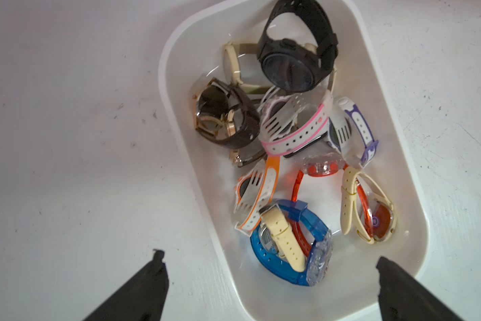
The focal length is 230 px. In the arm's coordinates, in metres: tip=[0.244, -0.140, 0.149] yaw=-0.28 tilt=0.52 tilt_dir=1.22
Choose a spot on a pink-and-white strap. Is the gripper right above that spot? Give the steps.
Pink-and-white strap: at (296, 135)
Spot straight below the gripper: (264, 218)
Gap right in the image ≈ 0.025 m
Gap up in the image ≈ 0.061 m
Image right, in the arm's axes = (cos(yaw), sin(yaw)) = (cos(-0.28), sin(-0.28)) = (0.961, -0.276)
Image up, in the arm's axes = (-sin(yaw), cos(yaw)) = (0.276, 0.961)
Move = gap right × image right + gap up × image up = 0.025 × (0.961, -0.276) + 0.061 × (0.276, 0.961) = (0.041, 0.052) m
Target = tip + move = (0.244, -0.140) + (0.041, 0.052) = (0.285, -0.088) m
Distance to move = √(0.041² + 0.052²) = 0.066 m
Lined up (within 0.02 m)? 0.066 ≥ 0.02, so no
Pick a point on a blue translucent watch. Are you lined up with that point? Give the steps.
Blue translucent watch: at (275, 265)
Spot straight below the gripper: (264, 218)
Gap right in the image ≈ 0.011 m
Gap up in the image ≈ -0.047 m
Image right, in the arm's axes = (cos(yaw), sin(yaw)) = (cos(-0.28), sin(-0.28)) = (0.961, -0.276)
Image up, in the arm's axes = (-sin(yaw), cos(yaw)) = (0.276, 0.961)
Move = gap right × image right + gap up × image up = 0.011 × (0.961, -0.276) + (-0.047) × (0.276, 0.961) = (-0.002, -0.048) m
Target = tip + move = (0.244, -0.140) + (-0.002, -0.048) = (0.242, -0.188) m
Distance to move = √((-0.002)² + (-0.048)²) = 0.048 m
Lined up (within 0.02 m)? 0.048 ≥ 0.02, so no
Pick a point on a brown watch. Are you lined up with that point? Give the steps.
Brown watch: at (224, 118)
Spot straight below the gripper: (264, 218)
Gap right in the image ≈ -0.035 m
Gap up in the image ≈ 0.078 m
Image right, in the arm's axes = (cos(yaw), sin(yaw)) = (cos(-0.28), sin(-0.28)) = (0.961, -0.276)
Image up, in the arm's axes = (-sin(yaw), cos(yaw)) = (0.276, 0.961)
Move = gap right × image right + gap up × image up = -0.035 × (0.961, -0.276) + 0.078 × (0.276, 0.961) = (-0.012, 0.085) m
Target = tip + move = (0.244, -0.140) + (-0.012, 0.085) = (0.232, -0.055) m
Distance to move = √((-0.012)² + 0.085²) = 0.086 m
Lined up (within 0.02 m)? 0.086 ≥ 0.02, so no
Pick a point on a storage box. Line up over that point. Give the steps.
Storage box: at (280, 304)
Spot straight below the gripper: (264, 218)
Gap right in the image ≈ 0.015 m
Gap up in the image ≈ -0.075 m
Image right, in the arm's axes = (cos(yaw), sin(yaw)) = (cos(-0.28), sin(-0.28)) = (0.961, -0.276)
Image up, in the arm's axes = (-sin(yaw), cos(yaw)) = (0.276, 0.961)
Move = gap right × image right + gap up × image up = 0.015 × (0.961, -0.276) + (-0.075) × (0.276, 0.961) = (-0.006, -0.076) m
Target = tip + move = (0.244, -0.140) + (-0.006, -0.076) = (0.238, -0.216) m
Distance to move = √((-0.006)² + (-0.076)²) = 0.076 m
Already lined up (within 0.02 m)? 0.076 ≥ 0.02, so no
